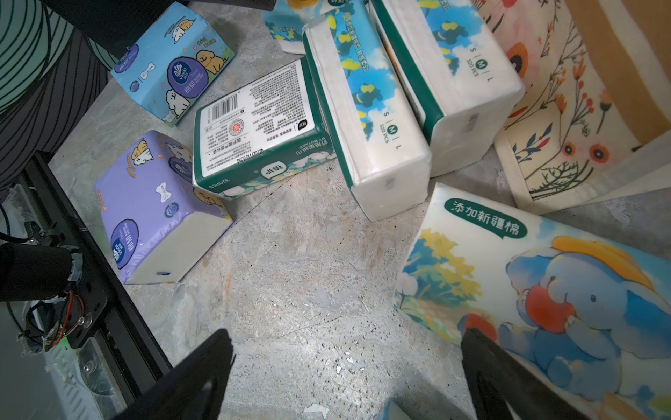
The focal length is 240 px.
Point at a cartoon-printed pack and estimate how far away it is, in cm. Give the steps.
Location: (166, 69)
Edge pixels: (137, 103), (208, 22)
Size in pixels = sqrt((208 - 137)**2 + (103 - 22)**2) = 108 px
Physical size ~ 12.9 cm
Depth = focal length * physical size / size in pixels = 240 * 12.9 / 108 = 28.7 cm
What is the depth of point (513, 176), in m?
0.198
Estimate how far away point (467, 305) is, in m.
0.137
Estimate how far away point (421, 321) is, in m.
0.148
